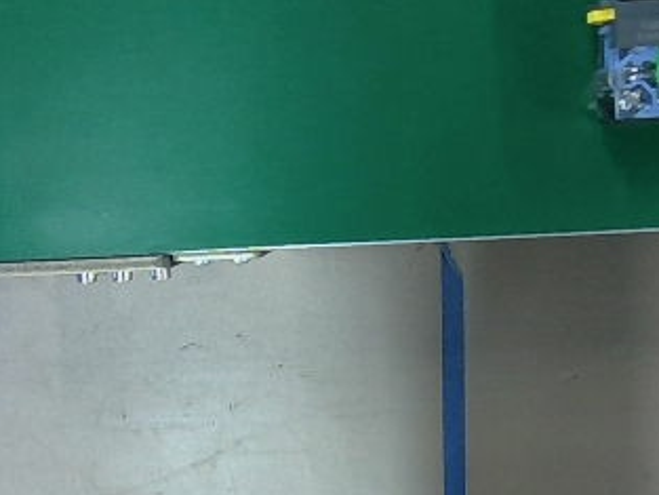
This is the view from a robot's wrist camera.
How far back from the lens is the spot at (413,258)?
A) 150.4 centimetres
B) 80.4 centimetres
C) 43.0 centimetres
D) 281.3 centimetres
C
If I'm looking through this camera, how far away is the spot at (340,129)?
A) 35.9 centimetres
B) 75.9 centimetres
A
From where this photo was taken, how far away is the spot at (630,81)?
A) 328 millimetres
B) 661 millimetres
A
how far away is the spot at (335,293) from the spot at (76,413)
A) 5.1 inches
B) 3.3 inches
A
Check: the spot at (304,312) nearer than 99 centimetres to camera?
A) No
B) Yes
B
